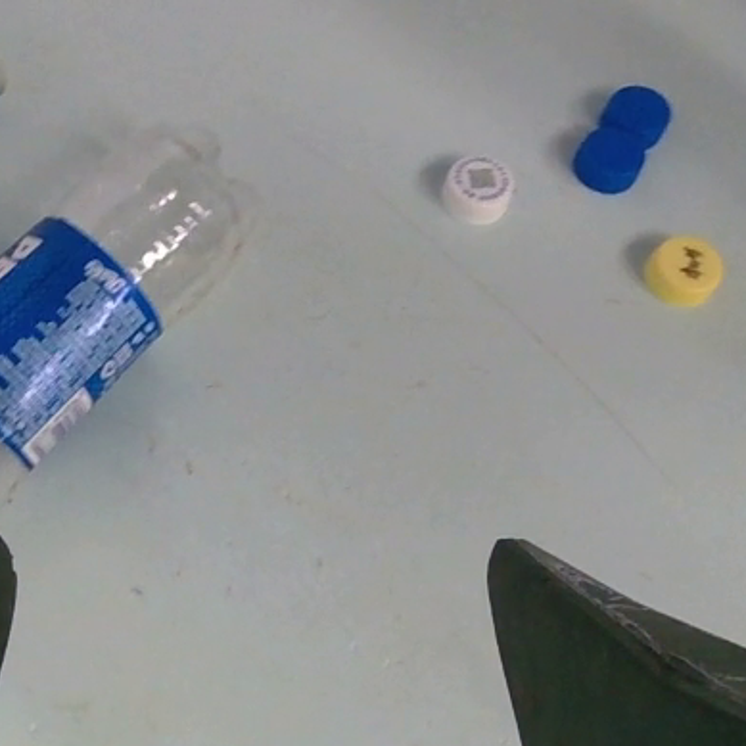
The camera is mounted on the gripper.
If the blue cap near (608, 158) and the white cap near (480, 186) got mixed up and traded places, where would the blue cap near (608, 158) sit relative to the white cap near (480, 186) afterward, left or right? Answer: left
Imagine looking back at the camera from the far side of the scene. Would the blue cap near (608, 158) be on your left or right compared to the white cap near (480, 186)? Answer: left
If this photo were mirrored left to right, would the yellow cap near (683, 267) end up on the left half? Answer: yes
